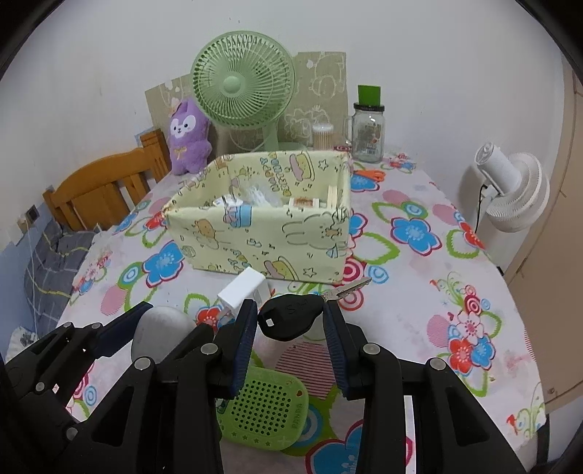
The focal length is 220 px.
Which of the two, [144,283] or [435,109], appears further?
[435,109]

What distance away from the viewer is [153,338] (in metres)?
0.11

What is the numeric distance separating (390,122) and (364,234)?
454 millimetres

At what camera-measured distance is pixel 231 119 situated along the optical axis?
38.3 centimetres

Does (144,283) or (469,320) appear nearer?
(469,320)

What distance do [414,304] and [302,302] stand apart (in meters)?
0.15

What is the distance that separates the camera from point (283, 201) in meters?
0.34

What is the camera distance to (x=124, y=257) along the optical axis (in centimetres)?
32.5

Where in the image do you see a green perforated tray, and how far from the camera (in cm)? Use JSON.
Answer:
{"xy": [263, 408], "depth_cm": 15.0}

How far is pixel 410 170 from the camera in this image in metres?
0.45

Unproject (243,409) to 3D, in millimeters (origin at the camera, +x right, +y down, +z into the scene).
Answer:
(-39, 132, 149)

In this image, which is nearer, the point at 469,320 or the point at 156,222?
the point at 469,320

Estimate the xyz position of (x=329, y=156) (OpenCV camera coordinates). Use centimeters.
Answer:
(5.4, -12.9, 28.7)

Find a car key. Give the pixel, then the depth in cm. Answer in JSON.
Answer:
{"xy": [291, 316], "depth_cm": 12.2}

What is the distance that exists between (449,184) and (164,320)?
2.860ft

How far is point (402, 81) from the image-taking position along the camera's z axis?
431mm

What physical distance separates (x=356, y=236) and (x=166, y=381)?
28.1 cm

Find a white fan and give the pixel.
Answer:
[510,191]

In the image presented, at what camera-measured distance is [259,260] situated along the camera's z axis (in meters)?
0.23

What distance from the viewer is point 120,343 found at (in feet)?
0.34

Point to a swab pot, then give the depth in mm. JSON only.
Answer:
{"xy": [323, 135], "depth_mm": 504}
